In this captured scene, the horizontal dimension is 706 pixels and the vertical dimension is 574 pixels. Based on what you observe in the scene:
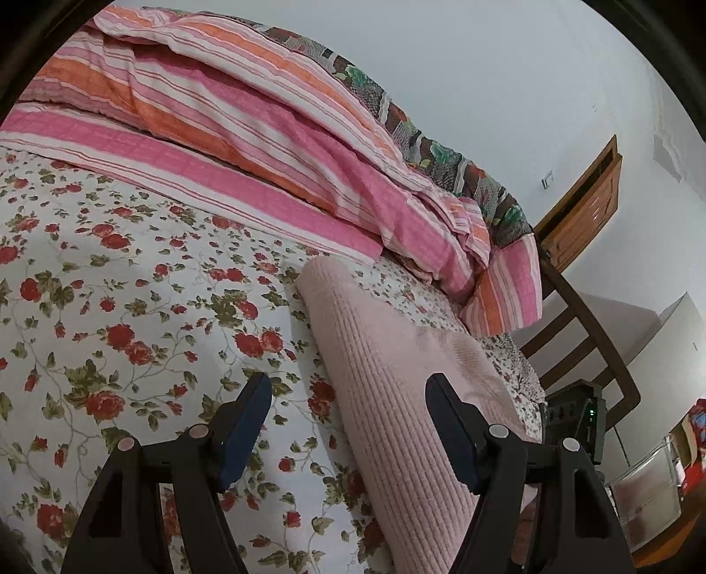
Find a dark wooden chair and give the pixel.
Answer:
(587,345)

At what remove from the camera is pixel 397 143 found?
49.2 centimetres

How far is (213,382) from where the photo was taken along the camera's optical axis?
143 millimetres

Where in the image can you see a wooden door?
[582, 207]

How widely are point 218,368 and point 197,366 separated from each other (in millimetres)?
15

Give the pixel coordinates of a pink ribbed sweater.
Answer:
(397, 379)

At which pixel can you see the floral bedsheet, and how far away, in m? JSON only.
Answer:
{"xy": [132, 309], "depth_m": 0.133}

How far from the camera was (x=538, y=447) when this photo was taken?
63 mm

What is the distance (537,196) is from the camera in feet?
3.52

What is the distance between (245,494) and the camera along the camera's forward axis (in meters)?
0.10

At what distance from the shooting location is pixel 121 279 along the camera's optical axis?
0.455 ft

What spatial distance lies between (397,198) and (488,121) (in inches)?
23.25

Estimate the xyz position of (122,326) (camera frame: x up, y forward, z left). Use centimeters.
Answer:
(-1.2, 12.1, 13.6)

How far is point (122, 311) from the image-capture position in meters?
0.13

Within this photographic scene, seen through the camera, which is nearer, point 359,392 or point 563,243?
point 359,392

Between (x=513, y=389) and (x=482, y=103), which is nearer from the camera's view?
(x=513, y=389)

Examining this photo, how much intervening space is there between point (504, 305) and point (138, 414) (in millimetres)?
673

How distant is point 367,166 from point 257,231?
20.6 centimetres

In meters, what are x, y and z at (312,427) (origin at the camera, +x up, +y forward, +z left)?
(-0.079, 0.166, 0.024)

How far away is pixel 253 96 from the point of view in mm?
255

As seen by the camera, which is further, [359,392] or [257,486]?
[359,392]
